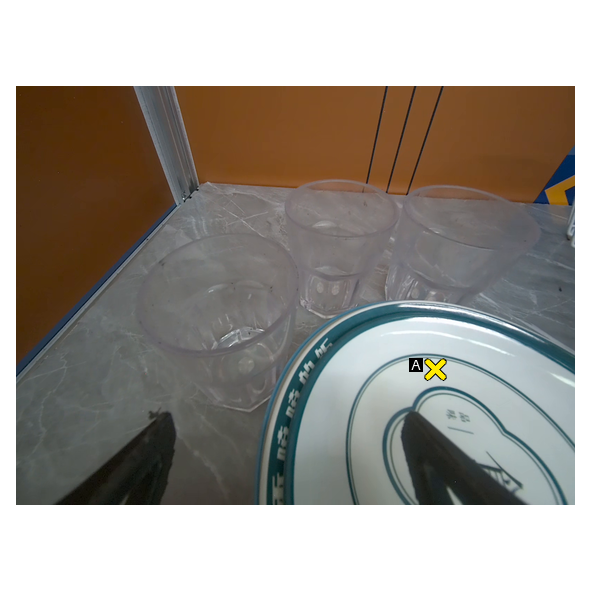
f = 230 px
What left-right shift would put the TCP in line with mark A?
right by 9.3 centimeters
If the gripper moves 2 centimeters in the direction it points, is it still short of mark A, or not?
yes
